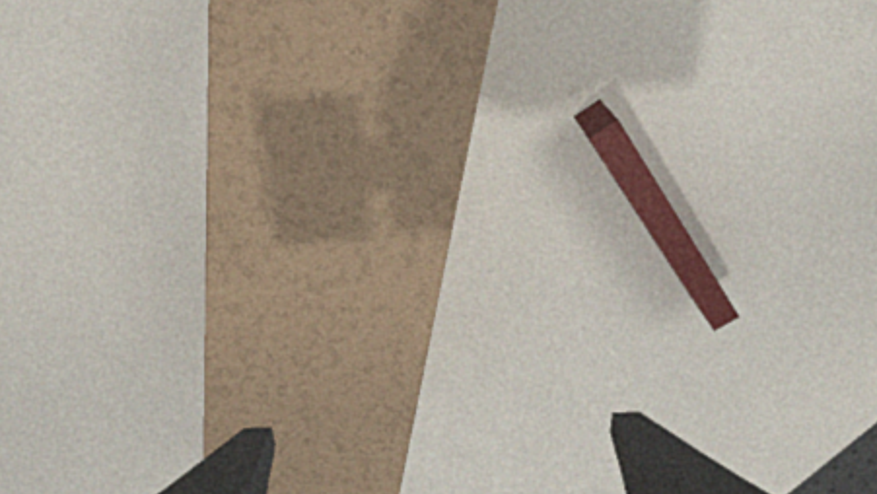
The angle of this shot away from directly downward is 29°.
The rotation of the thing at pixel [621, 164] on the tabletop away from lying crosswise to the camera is 54°.
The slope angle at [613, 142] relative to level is 0°.
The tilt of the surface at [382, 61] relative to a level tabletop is 0°.
